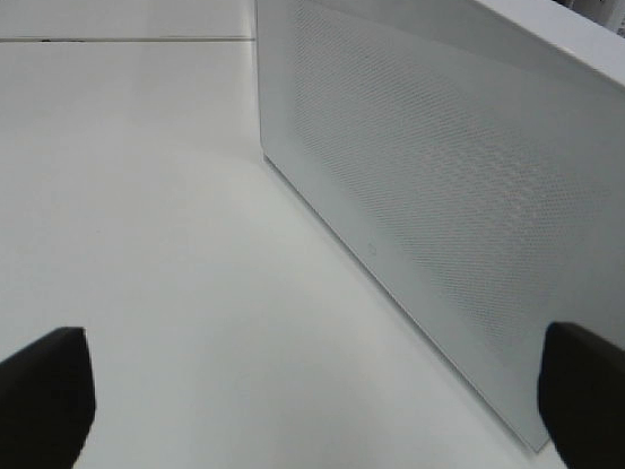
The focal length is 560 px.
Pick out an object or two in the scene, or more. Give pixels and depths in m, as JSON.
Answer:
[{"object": "door", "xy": [446, 200], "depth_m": 0.328}]

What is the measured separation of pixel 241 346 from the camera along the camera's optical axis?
0.415 meters

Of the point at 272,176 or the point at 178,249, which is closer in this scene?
the point at 178,249

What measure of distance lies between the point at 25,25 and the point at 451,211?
25.34 inches

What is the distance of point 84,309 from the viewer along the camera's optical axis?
1.426 feet

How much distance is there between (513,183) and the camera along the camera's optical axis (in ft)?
0.910

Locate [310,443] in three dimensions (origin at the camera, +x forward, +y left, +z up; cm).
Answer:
(36.9, 0.1, -13.6)

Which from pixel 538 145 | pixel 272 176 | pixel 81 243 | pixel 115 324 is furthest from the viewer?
pixel 272 176

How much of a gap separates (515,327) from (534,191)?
92 mm

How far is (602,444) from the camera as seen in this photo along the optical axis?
100mm

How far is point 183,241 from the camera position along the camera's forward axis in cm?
48.0

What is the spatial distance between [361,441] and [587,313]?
0.562ft

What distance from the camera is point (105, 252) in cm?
47.2

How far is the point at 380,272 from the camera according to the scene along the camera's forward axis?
17.50 inches

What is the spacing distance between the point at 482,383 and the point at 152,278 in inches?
10.37

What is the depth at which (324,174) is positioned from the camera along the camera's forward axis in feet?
1.483

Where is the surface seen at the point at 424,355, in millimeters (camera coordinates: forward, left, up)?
(412, -82, -89)

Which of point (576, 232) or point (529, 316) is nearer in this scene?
point (576, 232)
